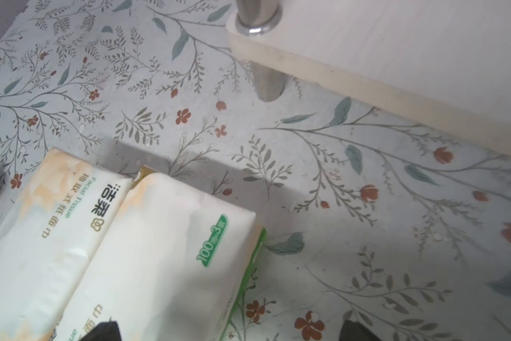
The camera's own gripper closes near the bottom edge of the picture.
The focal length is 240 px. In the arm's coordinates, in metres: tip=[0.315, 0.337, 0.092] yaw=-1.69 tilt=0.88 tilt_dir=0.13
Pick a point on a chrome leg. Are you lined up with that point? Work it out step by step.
Chrome leg: pixel (259, 9)
Spot straight below the gripper: (262, 323)
Offset right in the picture: about 0.019 m
Offset up in the picture: about 0.169 m
Picture right, in the arm's axes = (cos(yaw), sin(yaw)) = (cos(-1.69), sin(-1.69)) = (-0.119, -0.993)
Picture up, in the arm's axes = (-sin(yaw), cos(yaw)) = (0.993, -0.119)
Move = offset right * picture right + offset up * picture up = 0.019 * (-0.119, -0.993) + 0.169 * (0.993, -0.119) = (0.166, -0.039) m
Target = tip + move = (0.315, 0.337) + (0.166, -0.039) = (0.481, 0.298) m
Length of the move = sqrt(0.166^2 + (-0.039)^2) = 0.171 m
Lined up (within 0.02 m)? 0.171 >= 0.02, so no
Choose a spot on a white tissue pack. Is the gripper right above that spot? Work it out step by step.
White tissue pack: pixel (4, 313)
Spot straight below the gripper: (262, 323)
Offset right in the picture: about -0.153 m
Offset up in the picture: about 0.005 m
Picture right, in the arm's axes = (cos(yaw), sin(yaw)) = (cos(-1.69), sin(-1.69)) = (-0.119, -0.993)
Picture up, in the arm's axes = (-sin(yaw), cos(yaw)) = (0.993, -0.119)
Move = offset right * picture right + offset up * picture up = -0.153 * (-0.119, -0.993) + 0.005 * (0.993, -0.119) = (0.023, 0.151) m
Target = tip + move = (0.315, 0.337) + (0.023, 0.151) = (0.338, 0.488) m
Length of the move = sqrt(0.023^2 + 0.151^2) = 0.153 m
Lined up (within 0.02 m)? 0.153 >= 0.02, so no
